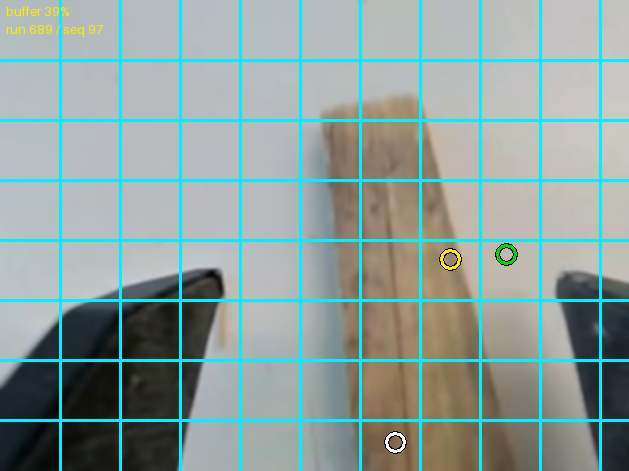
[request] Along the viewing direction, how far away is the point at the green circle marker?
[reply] 116 mm
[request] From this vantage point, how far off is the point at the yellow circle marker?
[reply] 107 mm
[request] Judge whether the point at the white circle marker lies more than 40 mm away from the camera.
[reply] yep
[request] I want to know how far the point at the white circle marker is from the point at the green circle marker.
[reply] 51 mm
